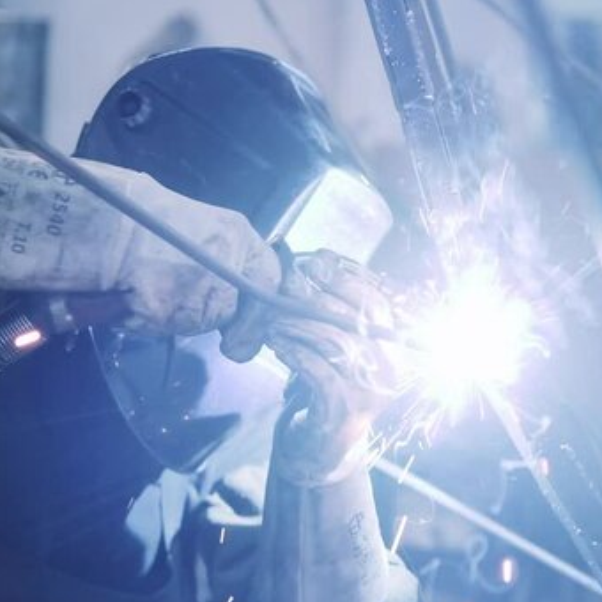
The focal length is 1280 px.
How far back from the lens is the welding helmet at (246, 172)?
approximately 98.1 cm

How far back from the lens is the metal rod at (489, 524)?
approximately 99.4 cm

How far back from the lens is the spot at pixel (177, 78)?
approximately 100.6 cm

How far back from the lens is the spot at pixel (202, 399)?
approximately 96.5 cm

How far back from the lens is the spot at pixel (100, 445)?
approximately 95.1 cm

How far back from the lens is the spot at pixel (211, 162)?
approximately 98.4 cm

